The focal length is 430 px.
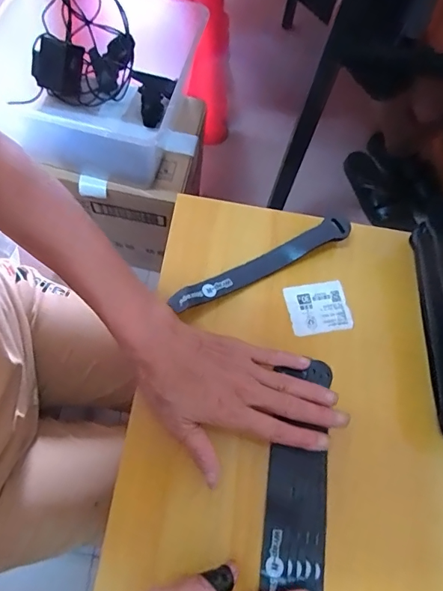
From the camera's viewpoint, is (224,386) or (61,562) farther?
(61,562)

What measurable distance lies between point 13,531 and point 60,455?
2.90 inches

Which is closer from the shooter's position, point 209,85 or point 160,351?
point 160,351

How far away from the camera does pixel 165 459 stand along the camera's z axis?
1.203 ft

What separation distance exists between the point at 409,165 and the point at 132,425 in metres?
0.979

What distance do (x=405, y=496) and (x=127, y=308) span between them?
0.293 m

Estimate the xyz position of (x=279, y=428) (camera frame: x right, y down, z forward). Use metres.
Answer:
(0.045, 0.103, 0.343)

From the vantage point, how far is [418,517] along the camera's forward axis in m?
0.381

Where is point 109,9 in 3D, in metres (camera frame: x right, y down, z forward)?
(-0.186, -0.474, 0.697)

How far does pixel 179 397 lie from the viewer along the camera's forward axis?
0.324 m

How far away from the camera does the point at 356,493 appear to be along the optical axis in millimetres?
392

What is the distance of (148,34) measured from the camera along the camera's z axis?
0.733 meters

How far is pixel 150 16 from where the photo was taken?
71.9 centimetres

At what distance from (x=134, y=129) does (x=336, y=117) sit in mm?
622

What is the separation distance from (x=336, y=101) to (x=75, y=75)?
2.142 ft

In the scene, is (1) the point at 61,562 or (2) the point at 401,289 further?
(1) the point at 61,562

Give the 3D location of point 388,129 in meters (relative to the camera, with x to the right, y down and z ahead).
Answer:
(0.413, -0.409, 1.061)

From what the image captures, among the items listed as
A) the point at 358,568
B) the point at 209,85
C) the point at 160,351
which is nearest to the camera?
the point at 160,351

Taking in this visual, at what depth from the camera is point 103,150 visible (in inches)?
26.28

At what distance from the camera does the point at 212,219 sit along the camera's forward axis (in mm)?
440

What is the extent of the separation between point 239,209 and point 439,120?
0.776 m

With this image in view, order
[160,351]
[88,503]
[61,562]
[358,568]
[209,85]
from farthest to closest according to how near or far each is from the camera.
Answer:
[209,85] → [61,562] → [88,503] → [358,568] → [160,351]

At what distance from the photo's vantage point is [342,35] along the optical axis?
0.806 metres
